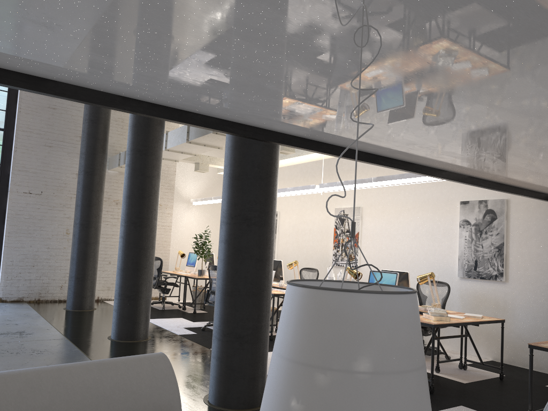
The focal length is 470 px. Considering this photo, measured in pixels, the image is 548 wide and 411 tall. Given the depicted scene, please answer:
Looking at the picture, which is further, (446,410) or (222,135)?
(222,135)

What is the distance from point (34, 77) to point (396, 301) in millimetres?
2394

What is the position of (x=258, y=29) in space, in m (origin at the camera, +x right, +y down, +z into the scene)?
(-0.06, -0.73, 1.89)

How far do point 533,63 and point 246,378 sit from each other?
10.8ft

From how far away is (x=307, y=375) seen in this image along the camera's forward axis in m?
1.04

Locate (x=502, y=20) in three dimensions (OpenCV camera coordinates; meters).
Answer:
(0.82, -0.69, 1.71)

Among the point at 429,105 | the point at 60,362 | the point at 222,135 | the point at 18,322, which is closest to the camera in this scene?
the point at 429,105

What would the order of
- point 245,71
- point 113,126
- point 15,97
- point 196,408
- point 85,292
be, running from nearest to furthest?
1. point 245,71
2. point 196,408
3. point 85,292
4. point 15,97
5. point 113,126

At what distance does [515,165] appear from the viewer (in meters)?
4.24

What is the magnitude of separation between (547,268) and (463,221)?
139 centimetres

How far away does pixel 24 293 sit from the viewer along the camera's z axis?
995 centimetres

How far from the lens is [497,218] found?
22.7 feet

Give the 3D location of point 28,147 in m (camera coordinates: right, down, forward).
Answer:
(-5.21, -1.38, 10.08)

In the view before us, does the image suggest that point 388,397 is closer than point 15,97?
Yes

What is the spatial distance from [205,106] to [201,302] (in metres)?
7.81

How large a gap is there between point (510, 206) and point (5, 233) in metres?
9.43

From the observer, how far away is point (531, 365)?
4091 mm

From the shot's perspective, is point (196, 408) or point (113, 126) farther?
point (113, 126)

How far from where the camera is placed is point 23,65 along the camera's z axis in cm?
244

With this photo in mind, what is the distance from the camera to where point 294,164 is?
931cm

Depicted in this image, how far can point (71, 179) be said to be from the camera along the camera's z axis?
415 inches

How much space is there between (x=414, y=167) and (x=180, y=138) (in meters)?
4.38

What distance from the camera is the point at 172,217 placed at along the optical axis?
11.9 m
